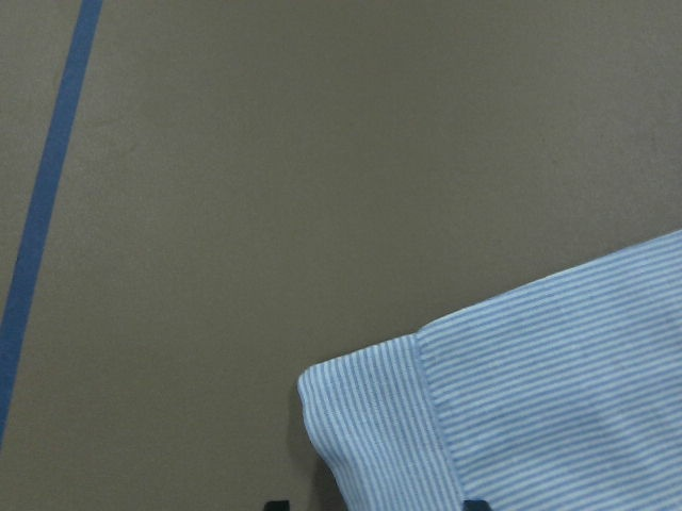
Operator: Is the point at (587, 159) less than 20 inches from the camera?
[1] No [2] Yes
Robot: [2] Yes
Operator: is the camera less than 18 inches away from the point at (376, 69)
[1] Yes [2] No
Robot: [1] Yes
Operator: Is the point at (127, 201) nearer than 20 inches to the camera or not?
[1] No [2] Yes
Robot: [2] Yes
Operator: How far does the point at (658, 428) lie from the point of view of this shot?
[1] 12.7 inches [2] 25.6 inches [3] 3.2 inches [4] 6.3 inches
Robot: [4] 6.3 inches
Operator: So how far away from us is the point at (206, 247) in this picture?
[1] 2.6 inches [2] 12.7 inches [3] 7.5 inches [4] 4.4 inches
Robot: [3] 7.5 inches
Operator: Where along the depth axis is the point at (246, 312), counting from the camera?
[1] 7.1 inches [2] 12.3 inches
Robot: [1] 7.1 inches
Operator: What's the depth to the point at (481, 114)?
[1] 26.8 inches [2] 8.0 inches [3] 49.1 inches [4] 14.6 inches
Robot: [2] 8.0 inches
